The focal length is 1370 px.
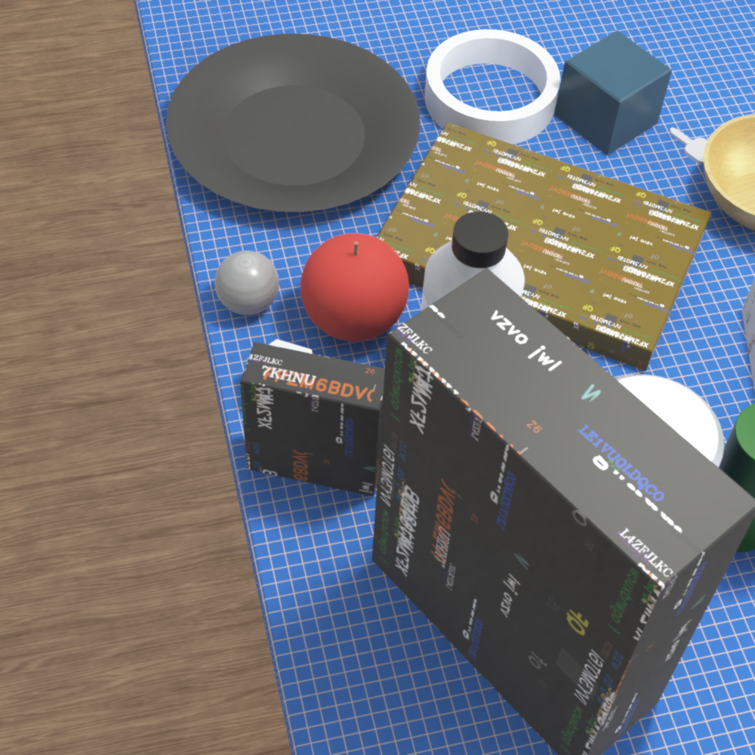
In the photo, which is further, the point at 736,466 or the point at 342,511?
the point at 342,511

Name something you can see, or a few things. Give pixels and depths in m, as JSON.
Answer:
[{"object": "key", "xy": [691, 146], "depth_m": 0.957}]

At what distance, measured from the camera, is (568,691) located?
64.6 cm

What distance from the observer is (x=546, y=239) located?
0.877m

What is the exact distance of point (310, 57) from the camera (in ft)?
3.220

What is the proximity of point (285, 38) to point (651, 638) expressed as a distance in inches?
22.34

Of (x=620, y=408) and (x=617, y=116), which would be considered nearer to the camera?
(x=620, y=408)

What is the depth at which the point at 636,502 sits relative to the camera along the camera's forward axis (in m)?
0.547

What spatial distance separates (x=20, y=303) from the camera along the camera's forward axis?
6.690 feet

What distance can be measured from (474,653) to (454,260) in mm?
212

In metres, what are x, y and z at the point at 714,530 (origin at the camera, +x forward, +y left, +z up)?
(0.541, -0.133, -0.060)

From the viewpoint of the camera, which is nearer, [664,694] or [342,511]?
[664,694]

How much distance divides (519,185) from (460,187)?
4.0 cm

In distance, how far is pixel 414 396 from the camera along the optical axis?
0.606 metres

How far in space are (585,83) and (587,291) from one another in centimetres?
16.4

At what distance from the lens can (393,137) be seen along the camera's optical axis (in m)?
0.937

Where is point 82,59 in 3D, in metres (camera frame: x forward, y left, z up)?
(2.355, 0.508, 0.548)

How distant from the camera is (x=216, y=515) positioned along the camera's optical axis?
1.841 m
